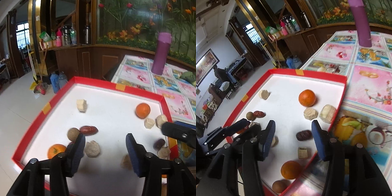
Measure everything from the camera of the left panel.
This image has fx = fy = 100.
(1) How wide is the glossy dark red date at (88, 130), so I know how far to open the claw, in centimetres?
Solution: 1.8cm.
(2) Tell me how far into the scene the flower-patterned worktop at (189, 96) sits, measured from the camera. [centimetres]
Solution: 31.0cm.
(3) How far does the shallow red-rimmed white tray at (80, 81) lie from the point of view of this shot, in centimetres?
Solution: 27.8cm.
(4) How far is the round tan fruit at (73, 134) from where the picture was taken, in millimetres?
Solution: 150mm.
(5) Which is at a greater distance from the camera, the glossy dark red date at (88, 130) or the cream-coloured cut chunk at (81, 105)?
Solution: The cream-coloured cut chunk.
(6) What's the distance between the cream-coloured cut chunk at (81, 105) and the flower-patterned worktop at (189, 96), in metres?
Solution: 0.407m.
